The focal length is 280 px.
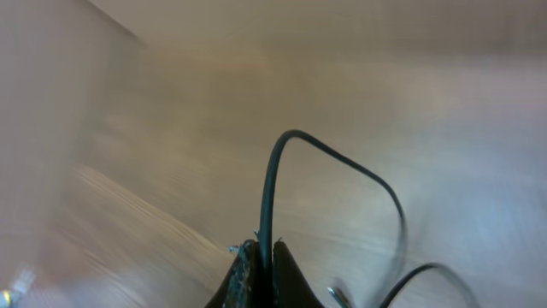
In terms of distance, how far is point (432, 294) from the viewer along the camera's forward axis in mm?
317

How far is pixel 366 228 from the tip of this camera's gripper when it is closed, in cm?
31.0

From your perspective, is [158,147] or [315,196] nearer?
[315,196]

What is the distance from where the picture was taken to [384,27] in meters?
0.380

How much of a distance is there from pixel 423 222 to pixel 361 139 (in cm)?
13.6

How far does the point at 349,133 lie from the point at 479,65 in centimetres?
18.3

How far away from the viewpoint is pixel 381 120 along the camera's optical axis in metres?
0.397

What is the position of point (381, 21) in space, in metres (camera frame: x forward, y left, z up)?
(0.370, -0.149, 0.176)

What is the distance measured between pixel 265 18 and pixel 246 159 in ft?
0.789

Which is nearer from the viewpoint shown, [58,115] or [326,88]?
[326,88]

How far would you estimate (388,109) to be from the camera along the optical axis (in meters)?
0.397

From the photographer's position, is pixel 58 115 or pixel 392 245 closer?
pixel 392 245

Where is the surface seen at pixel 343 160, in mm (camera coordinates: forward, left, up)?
(409, -106, -12)

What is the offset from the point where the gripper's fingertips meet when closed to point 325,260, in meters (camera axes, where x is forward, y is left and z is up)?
(0.290, -0.076, -0.115)

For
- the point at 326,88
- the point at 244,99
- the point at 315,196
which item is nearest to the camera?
the point at 315,196

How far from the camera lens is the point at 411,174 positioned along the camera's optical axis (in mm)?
360

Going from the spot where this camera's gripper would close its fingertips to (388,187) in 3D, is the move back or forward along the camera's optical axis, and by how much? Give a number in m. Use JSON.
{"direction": "forward", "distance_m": 0.275}

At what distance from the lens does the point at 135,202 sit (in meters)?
0.611

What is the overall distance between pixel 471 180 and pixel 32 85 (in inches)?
36.28

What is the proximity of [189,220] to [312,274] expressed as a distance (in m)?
0.255

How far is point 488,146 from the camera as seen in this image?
1.074 ft

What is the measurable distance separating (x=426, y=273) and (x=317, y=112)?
0.266m

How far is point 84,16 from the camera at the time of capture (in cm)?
73.2

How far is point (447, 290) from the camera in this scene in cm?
31.2

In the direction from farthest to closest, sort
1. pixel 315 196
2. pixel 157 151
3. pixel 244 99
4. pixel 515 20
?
pixel 157 151 > pixel 244 99 > pixel 315 196 > pixel 515 20

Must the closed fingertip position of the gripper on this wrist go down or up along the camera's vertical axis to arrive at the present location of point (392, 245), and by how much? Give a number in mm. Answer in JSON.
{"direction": "down", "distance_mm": 84}

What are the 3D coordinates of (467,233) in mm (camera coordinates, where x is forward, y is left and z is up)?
(316, -226, -94)
